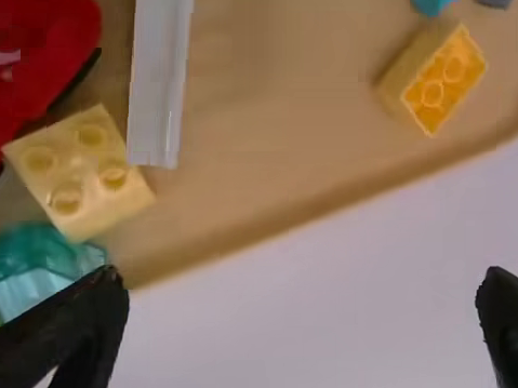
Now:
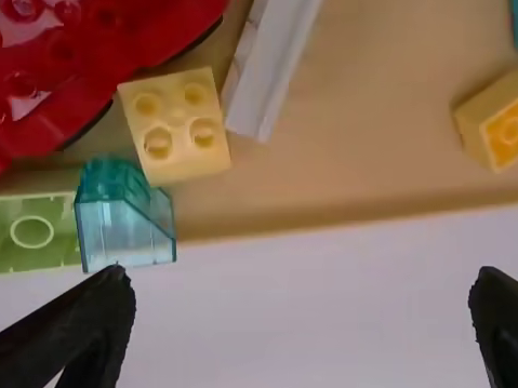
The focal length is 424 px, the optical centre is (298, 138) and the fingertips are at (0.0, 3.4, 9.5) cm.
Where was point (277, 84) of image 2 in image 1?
[168, 104]
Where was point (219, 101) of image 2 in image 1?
[124, 136]
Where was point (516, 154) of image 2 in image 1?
[445, 114]
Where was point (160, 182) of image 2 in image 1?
[84, 236]
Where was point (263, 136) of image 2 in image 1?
[171, 162]
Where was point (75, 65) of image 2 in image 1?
out of view
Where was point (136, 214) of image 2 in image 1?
[60, 278]
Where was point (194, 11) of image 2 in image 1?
[61, 49]
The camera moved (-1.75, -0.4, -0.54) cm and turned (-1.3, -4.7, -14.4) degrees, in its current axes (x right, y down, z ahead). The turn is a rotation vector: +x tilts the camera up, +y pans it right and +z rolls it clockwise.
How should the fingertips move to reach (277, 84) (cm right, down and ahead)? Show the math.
In image 1: (168, 104)
Lens distortion: small
Without the rotation = (168, 104) rotated by (1.3, 4.7, 14.4) degrees = (218, 69)
Disparity in x = 218 - 277 = -59 px
Pixels from centre = 218 - 298 = -80 px
Depth = (focal length * move right - pixels from centre * move ahead) / disparity = (424 * (-1.75) - (-80) * (-0.54)) / (-59) = (-742 - 43.2) / (-59) = -785.2 / (-59) = 13.3 cm
Right of the camera = (x - centre x) * depth / focal length = (277 - 298) * 13.3 / 424 = -0.7 cm
Down from the camera = (y - centre y) * depth / focal length = (84 - 138) * 13.3 / 424 = -1.7 cm
Offset = (right, down, depth) - fingertips = (-0.7, -1.7, 13.3) - (0.0, 3.4, 9.5) = (-0.7, -5.1, 3.8) cm
If I closed now, would that point be between the fingertips? no
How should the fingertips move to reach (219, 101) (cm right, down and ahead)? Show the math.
In image 1: (124, 136)
Lens distortion: small
Without the rotation = (124, 136) rotated by (1.3, 4.7, 14.4) degrees = (170, 89)
Disparity in x = 170 - 219 = -49 px
Pixels from centre = 170 - 298 = -128 px
Depth = (focal length * move right - pixels from centre * move ahead) / disparity = (424 * (-1.75) - (-128) * (-0.54)) / (-49) = (-742 - 69.12) / (-49) = -811.12 / (-49) = 16.6 cm
Right of the camera = (x - centre x) * depth / focal length = (219 - 298) * 16.6 / 424 = -3.1 cm
Down from the camera = (y - centre y) * depth / focal length = (101 - 138) * 16.6 / 424 = -1.4 cm
Offset = (right, down, depth) - fingertips = (-3.1, -1.4, 16.6) - (0.0, 3.4, 9.5) = (-3.1, -4.8, 7.1) cm
If I closed now, would that point be between the fingertips? no
